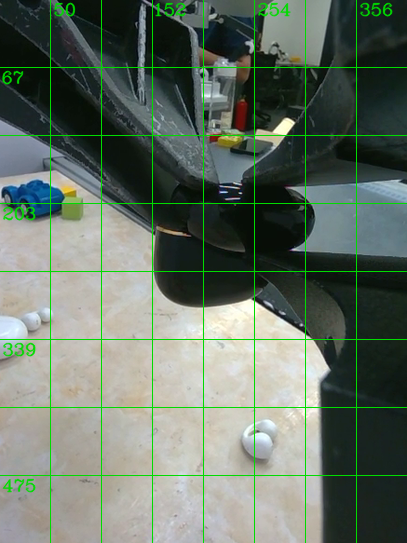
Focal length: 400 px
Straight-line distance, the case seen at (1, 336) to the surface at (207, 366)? 16.9 cm
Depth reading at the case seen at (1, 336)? 33.0 cm
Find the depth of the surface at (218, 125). 114.5 cm
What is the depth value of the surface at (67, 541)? 23.5 cm
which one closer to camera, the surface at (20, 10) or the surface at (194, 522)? The surface at (20, 10)
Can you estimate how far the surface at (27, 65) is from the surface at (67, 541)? 23.9 cm
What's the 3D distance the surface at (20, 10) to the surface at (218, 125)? 109.6 cm
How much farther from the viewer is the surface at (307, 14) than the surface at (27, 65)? 492.3 cm
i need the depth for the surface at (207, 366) 35.4 cm
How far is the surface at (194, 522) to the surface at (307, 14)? 619.9 cm
